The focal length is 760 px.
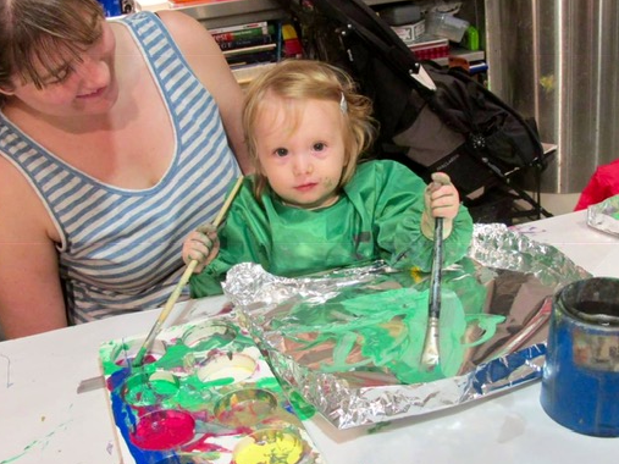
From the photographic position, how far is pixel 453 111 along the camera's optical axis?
1667mm

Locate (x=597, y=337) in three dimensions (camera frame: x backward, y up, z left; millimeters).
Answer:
(-564, -77, -210)

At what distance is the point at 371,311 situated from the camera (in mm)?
765

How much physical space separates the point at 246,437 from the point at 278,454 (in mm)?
34

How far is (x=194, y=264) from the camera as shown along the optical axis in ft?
2.82

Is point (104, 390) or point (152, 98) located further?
point (152, 98)

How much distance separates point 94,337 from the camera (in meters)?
0.83

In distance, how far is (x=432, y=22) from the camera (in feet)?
7.08

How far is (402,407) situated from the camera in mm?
615

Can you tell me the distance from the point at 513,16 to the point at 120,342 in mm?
1634

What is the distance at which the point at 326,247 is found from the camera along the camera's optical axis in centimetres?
92

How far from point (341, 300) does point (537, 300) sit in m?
0.20

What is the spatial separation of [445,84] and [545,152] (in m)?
0.41

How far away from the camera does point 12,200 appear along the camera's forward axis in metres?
0.96

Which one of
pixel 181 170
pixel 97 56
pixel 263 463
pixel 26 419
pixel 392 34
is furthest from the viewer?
pixel 392 34

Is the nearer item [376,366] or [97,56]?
[376,366]

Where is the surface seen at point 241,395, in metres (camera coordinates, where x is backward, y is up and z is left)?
(-0.68, -0.15, 0.06)

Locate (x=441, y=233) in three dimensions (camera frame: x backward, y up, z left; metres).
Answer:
(-0.81, 0.00, -0.14)

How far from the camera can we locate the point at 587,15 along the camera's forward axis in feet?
6.50

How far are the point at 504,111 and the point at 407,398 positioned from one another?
49.1 inches

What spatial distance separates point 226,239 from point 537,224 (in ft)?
1.30

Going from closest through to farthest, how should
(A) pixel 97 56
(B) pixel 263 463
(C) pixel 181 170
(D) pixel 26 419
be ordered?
(B) pixel 263 463 → (D) pixel 26 419 → (A) pixel 97 56 → (C) pixel 181 170

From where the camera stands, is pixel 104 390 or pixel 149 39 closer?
pixel 104 390
